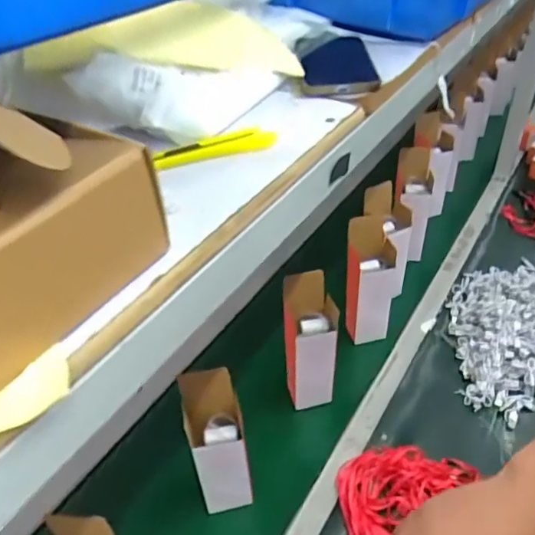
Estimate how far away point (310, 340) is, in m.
0.805
